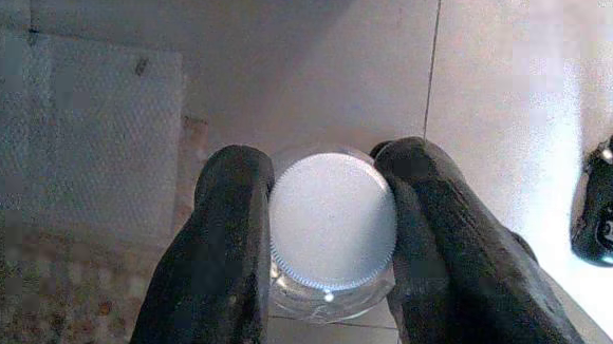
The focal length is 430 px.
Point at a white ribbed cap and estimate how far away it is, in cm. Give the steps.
Position in the image: (331, 203)
Edges: (332, 153), (332, 290)
Size in pixels = 290 - 153 = 137 px
Real size ~ 2.8 cm
Depth = focal length * real size / size in pixels = 430 * 2.8 / 137 = 8.8 cm
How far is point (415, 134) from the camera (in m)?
0.61
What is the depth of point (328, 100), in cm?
61.5
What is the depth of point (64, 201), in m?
0.66
